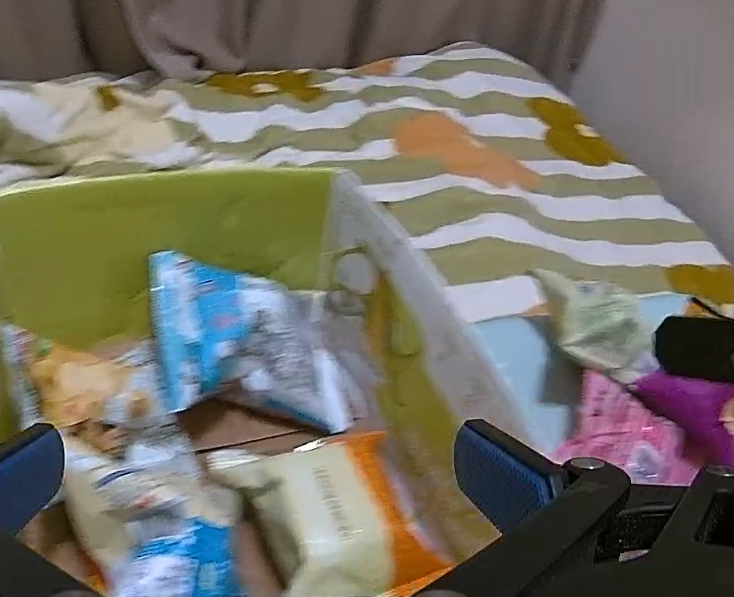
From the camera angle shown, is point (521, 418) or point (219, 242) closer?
point (521, 418)

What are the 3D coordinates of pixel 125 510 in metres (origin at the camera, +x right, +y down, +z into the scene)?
(-0.105, 0.096, 0.250)

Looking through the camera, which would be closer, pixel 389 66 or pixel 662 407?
pixel 662 407

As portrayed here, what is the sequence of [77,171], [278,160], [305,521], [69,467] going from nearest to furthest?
[69,467]
[305,521]
[77,171]
[278,160]

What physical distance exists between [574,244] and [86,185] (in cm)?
80.8

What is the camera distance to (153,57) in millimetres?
1118

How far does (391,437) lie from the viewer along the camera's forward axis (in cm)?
39.0

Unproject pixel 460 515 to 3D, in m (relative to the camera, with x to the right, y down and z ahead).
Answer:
(0.054, 0.118, 0.325)

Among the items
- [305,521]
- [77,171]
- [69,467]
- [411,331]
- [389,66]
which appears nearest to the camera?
[69,467]

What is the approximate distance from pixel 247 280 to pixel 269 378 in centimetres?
6.3

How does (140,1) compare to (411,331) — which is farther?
(140,1)

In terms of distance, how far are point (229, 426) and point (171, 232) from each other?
13.5 centimetres

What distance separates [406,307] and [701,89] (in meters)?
1.24

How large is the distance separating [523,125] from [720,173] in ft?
1.57

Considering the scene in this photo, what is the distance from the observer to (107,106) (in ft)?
3.03

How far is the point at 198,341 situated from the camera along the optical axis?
0.35 metres

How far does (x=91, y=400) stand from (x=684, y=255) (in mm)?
1045

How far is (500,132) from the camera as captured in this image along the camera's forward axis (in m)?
1.23

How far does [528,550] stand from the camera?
0.254 feet

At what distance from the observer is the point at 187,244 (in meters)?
0.41

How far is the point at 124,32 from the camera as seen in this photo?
118.4 cm

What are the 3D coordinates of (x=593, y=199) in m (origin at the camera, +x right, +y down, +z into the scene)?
(0.435, -0.182, 1.115)

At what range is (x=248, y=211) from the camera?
0.42 meters
